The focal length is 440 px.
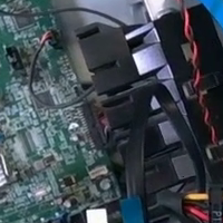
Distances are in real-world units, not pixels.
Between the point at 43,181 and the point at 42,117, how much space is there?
0.150 feet

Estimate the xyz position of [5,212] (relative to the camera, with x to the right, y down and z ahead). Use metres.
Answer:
(-0.076, 0.073, 0.330)

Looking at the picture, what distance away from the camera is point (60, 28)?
1.071 feet

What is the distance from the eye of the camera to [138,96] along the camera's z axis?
9.50 inches

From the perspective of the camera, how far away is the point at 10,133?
32.9 centimetres

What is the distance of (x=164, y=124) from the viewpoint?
238mm

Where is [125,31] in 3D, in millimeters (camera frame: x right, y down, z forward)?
(8, -43, 242)

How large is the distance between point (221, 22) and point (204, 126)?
67 mm

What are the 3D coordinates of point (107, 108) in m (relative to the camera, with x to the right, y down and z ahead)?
(-0.001, -0.001, 0.246)

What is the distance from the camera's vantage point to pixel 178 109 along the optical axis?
0.767ft

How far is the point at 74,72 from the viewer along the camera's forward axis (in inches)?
12.76

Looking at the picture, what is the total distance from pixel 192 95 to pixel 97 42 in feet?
0.197

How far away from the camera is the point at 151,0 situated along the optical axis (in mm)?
236

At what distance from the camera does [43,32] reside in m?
0.326

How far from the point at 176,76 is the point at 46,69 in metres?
0.126

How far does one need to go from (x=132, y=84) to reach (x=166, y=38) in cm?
3.2

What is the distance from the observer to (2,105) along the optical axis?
1.082 feet

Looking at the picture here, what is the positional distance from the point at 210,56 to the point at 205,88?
0.019m
